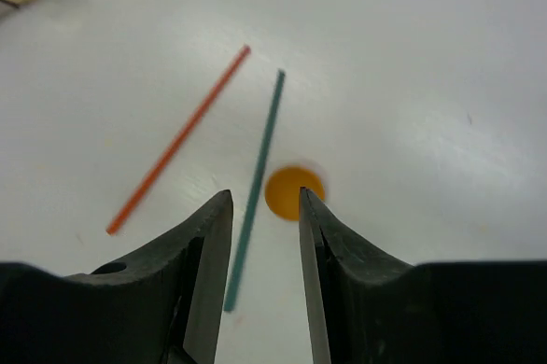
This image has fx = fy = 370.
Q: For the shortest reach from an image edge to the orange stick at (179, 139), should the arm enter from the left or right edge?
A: Left.
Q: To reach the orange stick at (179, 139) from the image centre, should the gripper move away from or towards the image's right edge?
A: Away from.
